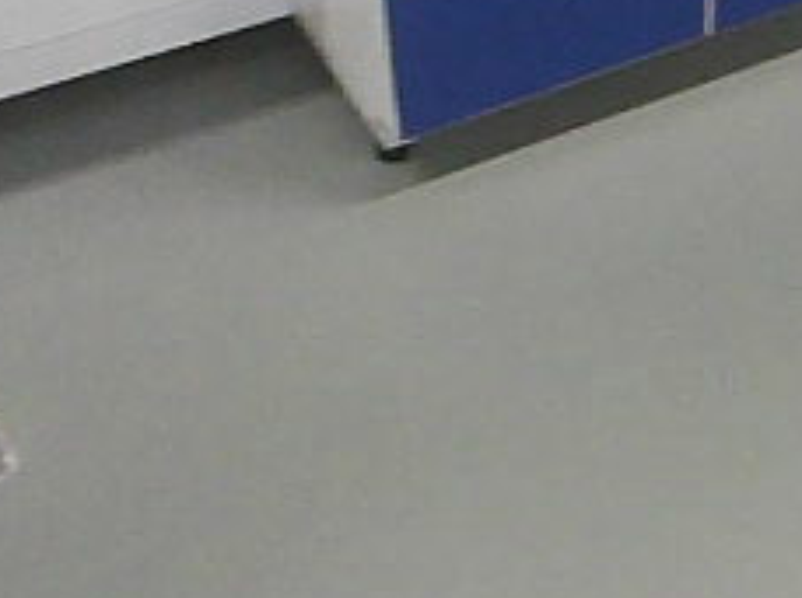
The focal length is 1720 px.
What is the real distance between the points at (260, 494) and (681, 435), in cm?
41.4
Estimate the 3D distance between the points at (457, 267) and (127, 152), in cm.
46.3
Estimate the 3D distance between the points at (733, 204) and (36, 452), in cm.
79.1
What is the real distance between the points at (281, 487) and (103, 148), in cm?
62.8
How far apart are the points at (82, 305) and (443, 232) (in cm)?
39.5
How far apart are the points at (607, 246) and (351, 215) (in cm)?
29.1
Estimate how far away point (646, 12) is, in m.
1.920
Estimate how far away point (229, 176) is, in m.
1.958
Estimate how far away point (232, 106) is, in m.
2.094
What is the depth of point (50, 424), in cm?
173.8
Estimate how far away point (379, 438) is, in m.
1.702
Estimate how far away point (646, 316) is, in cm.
181.0
